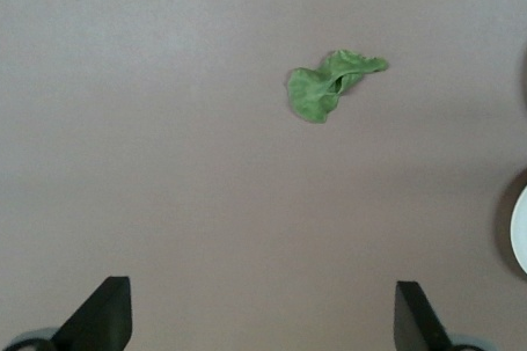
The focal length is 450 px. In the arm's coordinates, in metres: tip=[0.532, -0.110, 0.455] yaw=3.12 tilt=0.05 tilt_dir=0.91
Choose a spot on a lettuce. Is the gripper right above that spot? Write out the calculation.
Lettuce: at (330, 82)
Going straight down, the gripper lands at: (295, 134)
Gap right in the picture: about 0.047 m
Gap up in the picture: about 0.071 m
Picture right, in the arm's axes = (cos(yaw), sin(yaw)) = (cos(3.12), sin(3.12)) = (-1.000, 0.022)
Picture up, in the arm's axes = (-sin(yaw), cos(yaw)) = (-0.022, -1.000)
Move = gap right * picture right + gap up * picture up = 0.047 * (-1.000, 0.022) + 0.071 * (-0.022, -1.000) = (-0.049, -0.070) m
New position = tip + move = (0.532, -0.110) + (-0.049, -0.070) = (0.483, -0.180) m
Length of the move = sqrt((-0.049)^2 + (-0.070)^2) = 0.085 m
Lined up (within 0.02 m)? 0.085 >= 0.02, so no
